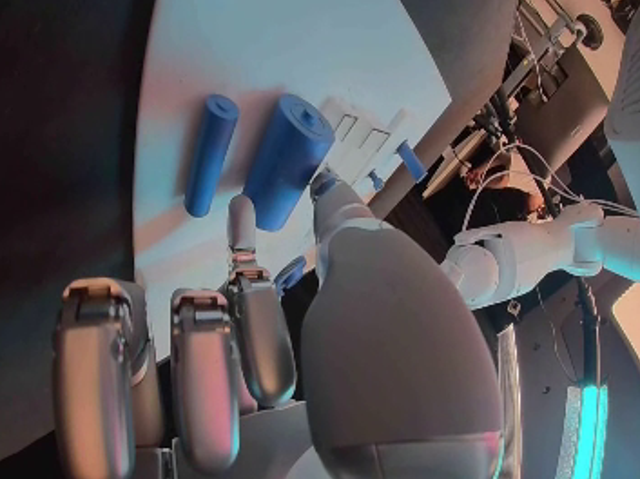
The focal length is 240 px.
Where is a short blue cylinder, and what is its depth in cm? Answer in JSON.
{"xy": [220, 115], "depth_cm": 8.3}
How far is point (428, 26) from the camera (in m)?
0.136
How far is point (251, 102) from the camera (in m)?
0.105
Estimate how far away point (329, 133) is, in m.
0.114
